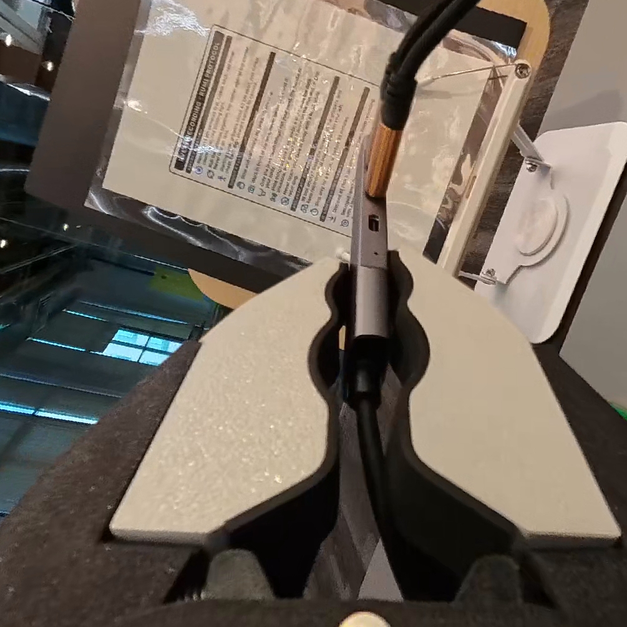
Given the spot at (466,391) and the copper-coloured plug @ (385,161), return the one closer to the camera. the spot at (466,391)
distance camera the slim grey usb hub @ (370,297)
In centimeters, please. about 11.1 centimeters
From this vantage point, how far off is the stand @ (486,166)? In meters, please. about 0.383 meters
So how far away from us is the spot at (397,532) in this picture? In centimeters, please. about 8.2 centimeters
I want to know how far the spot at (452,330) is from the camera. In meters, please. about 0.096 meters
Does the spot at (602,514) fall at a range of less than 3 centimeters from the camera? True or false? false
